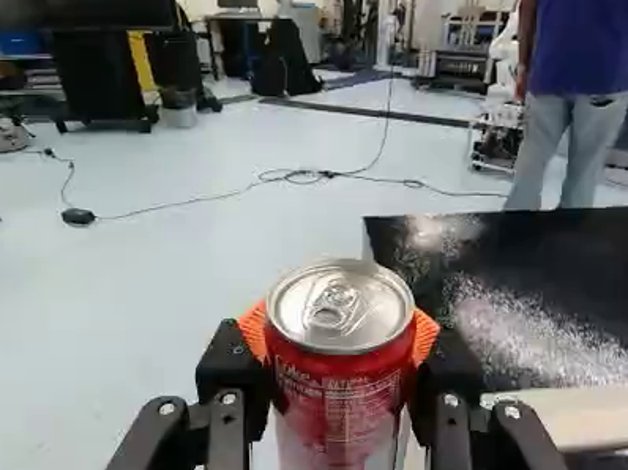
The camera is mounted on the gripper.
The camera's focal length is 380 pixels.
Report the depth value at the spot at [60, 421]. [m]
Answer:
1.19
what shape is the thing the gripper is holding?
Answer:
a cylinder
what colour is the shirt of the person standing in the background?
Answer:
dark blue or purple
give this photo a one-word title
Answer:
grasp
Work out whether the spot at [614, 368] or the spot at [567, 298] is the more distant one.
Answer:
spot at [567, 298]
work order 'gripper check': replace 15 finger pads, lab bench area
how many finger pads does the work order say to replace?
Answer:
it says to replace 15 finger pads.
